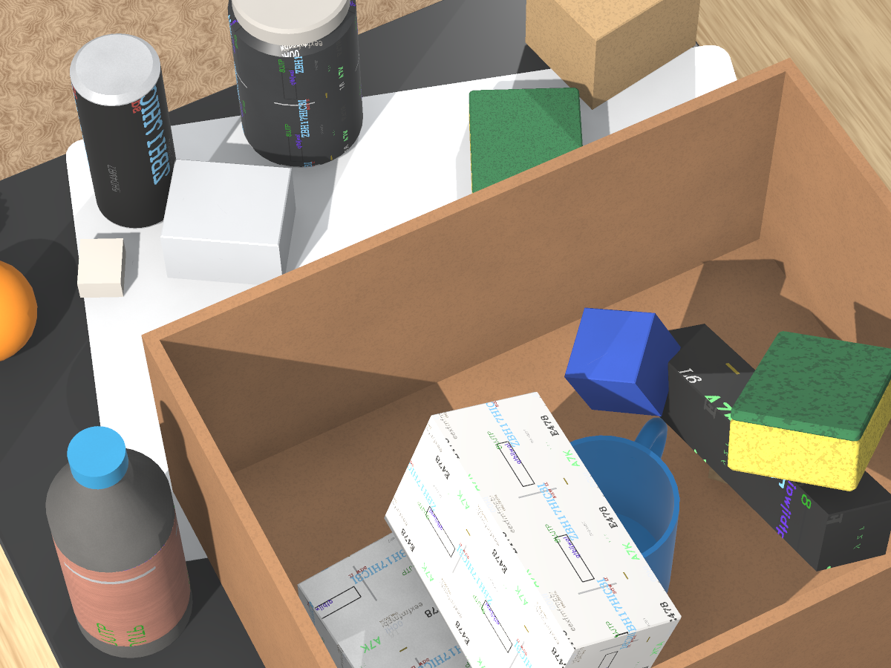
- how far apart the can located at x=125, y=128 and the spot at pixel x=808, y=519
- 0.47 m.
- how far apart the bottle located at x=119, y=545 and the box located at x=525, y=545
- 0.22 m.
- how far apart the spot at pixel x=446, y=335 and the spot at pixel x=790, y=571
- 0.24 m.
